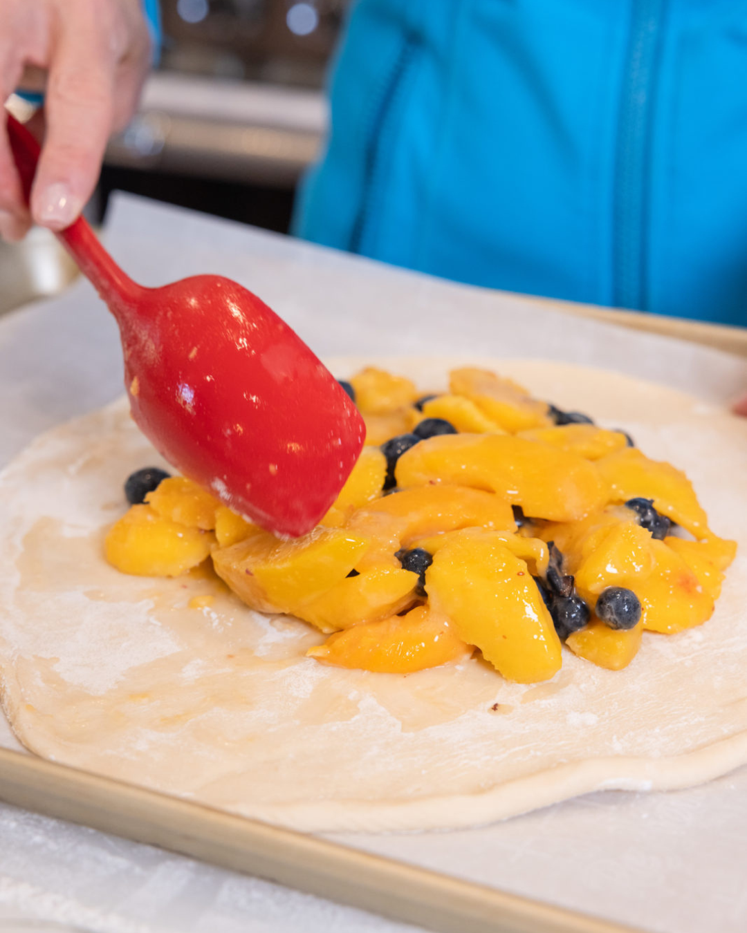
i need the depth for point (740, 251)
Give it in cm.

Approximately 59.6 centimetres

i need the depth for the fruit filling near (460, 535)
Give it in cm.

Approximately 42.5 centimetres

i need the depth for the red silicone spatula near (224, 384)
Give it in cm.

Approximately 41.2 centimetres

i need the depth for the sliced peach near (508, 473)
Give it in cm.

Approximately 44.5 centimetres

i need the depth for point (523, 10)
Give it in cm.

Approximately 57.9 centimetres

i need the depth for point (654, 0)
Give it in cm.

Approximately 56.3 centimetres

